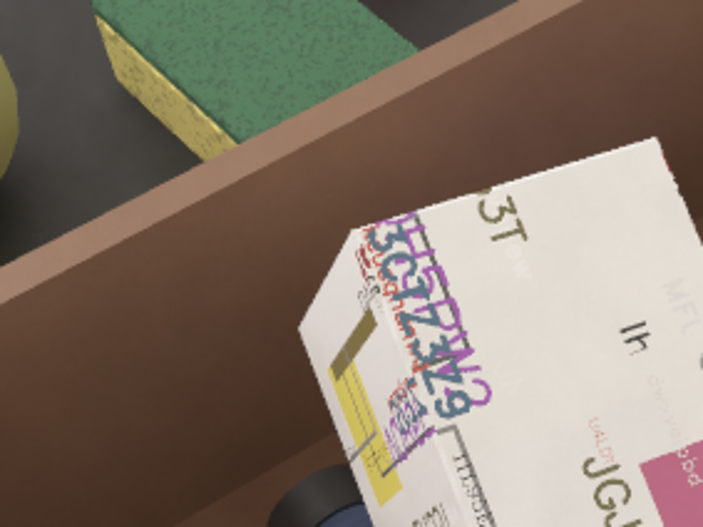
<question>How much distance separates the camera from the box at pixel [587, 503], in centimeters? Number only.</question>
<answer>33.1</answer>
<question>Which is farther out, the spot at pixel [264, 406] or the sponge at pixel [237, 36]?</question>
<answer>sponge at pixel [237, 36]</answer>
<question>Is the spot at pixel [612, 48] in front of the spot at pixel [346, 65], as seen from the camera? Yes or no?</question>
<answer>Yes.</answer>
